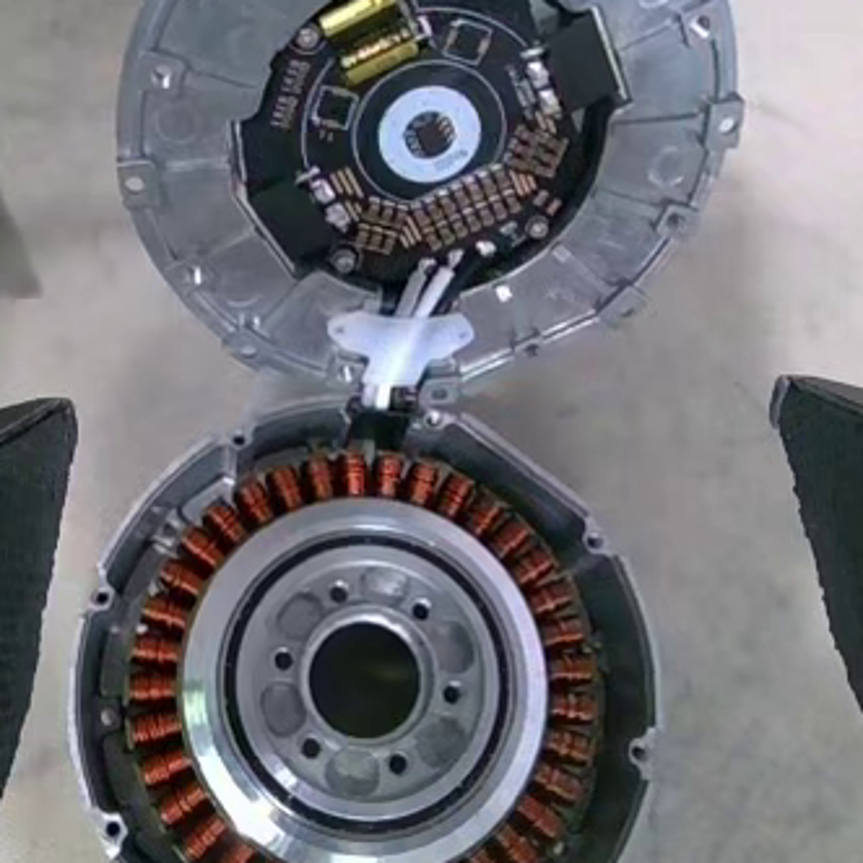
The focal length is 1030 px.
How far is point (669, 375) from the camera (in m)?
0.220
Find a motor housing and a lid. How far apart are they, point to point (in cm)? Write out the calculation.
Motor housing: at (370, 697), depth ≈ 15.4 cm
Lid: at (430, 107), depth ≈ 14.8 cm
Offset across the image ≈ 8.8 cm
Depth offset = 15.4 − 14.8 = 0.6 cm
Distance = √(offset across the image² + depth offset²) = √(8.8² + 0.6²) = 8.8 cm
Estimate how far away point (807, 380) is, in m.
0.099
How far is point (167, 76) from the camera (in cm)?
14.1
